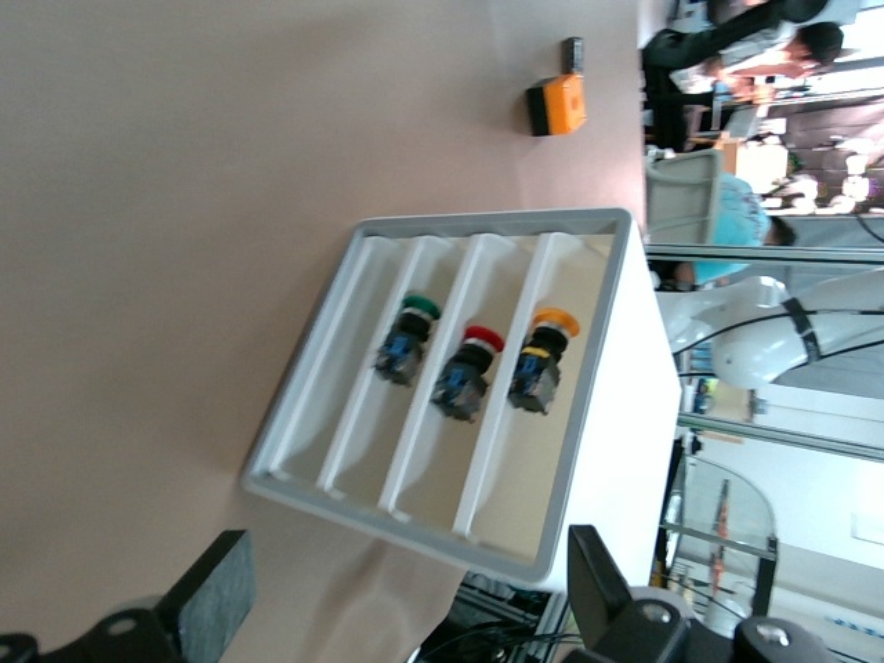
Say whether I should move up or down, in my camera's view, to point at the red-capped. -> up
The uppermost drawer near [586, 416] right of the gripper? -> yep
Where is the button vertically relative to where my hand is pointing, in the wrist camera image (meters)? Digits only. Positive means up. -> 0.029
How far away along the pointing direction is the button from the gripper fingertips (meters)? Digits only. -> 0.243
How much more must the gripper move forward for its fingers to be level with the uppermost drawer (meters)? Digits only. -> 0.187
